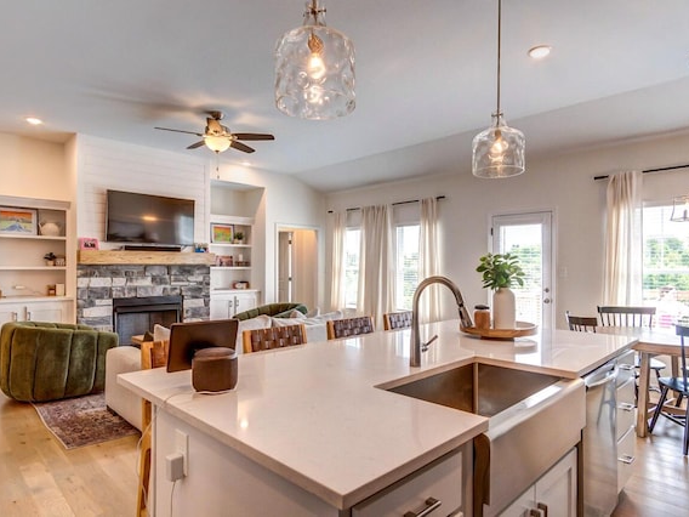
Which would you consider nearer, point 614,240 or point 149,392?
point 149,392

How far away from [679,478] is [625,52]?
3.06 meters

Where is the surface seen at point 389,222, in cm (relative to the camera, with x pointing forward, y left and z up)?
(722, -79, 62)

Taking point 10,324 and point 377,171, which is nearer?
point 10,324

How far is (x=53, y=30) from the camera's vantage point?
9.96ft

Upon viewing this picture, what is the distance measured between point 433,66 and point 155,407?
3283mm

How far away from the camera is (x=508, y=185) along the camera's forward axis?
19.0 ft

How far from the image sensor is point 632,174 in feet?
15.4

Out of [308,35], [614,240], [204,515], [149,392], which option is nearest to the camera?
[204,515]

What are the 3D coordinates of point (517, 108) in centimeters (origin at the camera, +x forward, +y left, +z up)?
(442, -184, 160)

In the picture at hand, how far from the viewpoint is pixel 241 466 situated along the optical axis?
1.03 meters

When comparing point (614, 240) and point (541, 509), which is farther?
point (614, 240)

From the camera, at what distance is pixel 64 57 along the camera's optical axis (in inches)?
135

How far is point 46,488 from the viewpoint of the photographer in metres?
2.51

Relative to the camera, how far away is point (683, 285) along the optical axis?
445cm

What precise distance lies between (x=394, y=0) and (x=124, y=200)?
4610 millimetres

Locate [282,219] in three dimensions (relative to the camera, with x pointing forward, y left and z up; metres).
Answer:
(7.77, 1.17, 0.74)

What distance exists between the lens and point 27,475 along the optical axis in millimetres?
2658

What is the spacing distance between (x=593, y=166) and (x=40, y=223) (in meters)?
7.26

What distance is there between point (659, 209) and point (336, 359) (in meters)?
4.62

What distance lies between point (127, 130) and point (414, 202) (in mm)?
4290

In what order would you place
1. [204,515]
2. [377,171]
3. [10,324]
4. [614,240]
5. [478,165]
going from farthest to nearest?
[377,171]
[614,240]
[10,324]
[478,165]
[204,515]

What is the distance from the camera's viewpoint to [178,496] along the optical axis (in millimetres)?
1262
